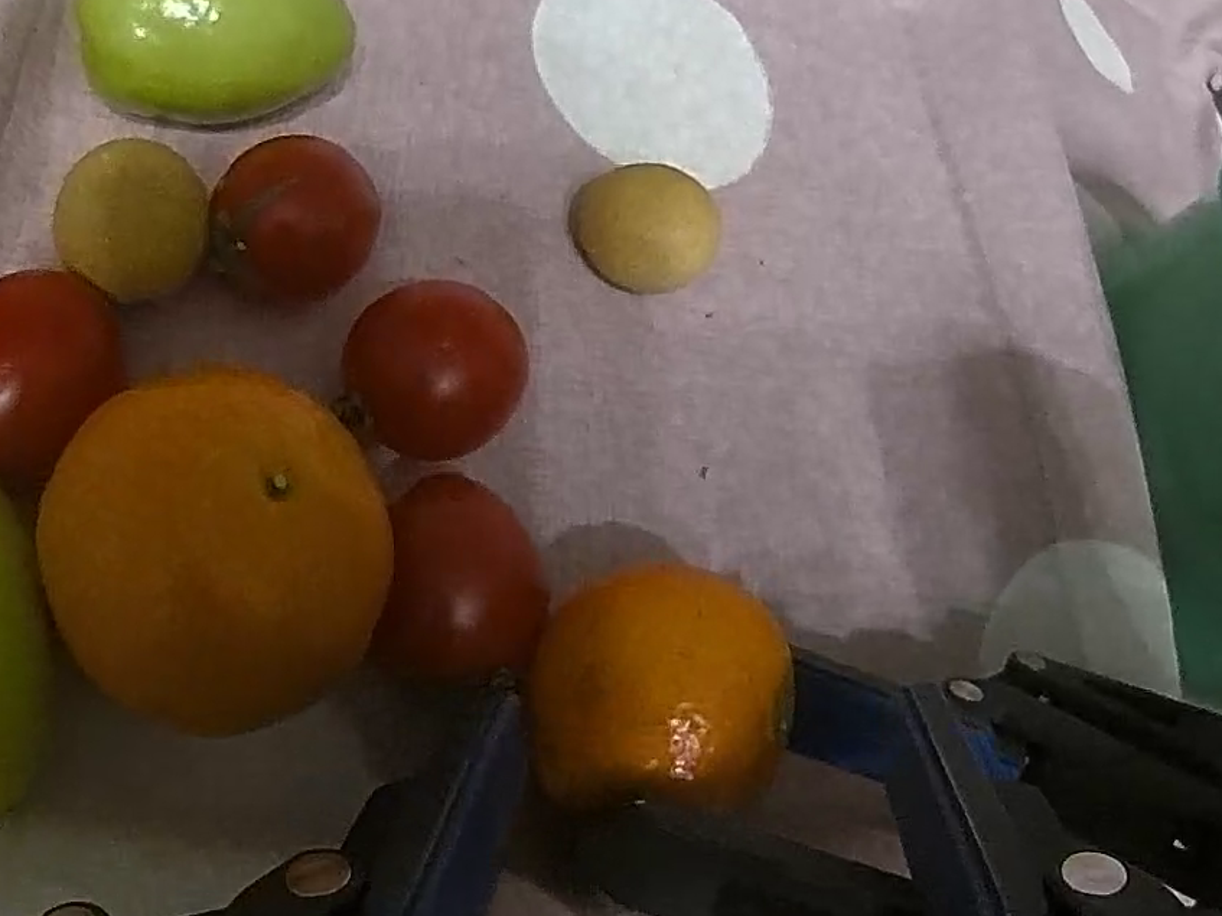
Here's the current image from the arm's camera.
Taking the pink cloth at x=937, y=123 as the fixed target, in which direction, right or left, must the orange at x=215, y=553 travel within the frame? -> right
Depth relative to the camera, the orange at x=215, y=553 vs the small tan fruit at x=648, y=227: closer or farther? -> closer
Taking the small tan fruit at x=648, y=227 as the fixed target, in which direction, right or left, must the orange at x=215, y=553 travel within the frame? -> right
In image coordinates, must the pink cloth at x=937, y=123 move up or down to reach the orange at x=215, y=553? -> down
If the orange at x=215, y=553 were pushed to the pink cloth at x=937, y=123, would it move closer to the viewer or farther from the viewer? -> farther
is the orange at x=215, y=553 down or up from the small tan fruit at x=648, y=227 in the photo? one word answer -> down
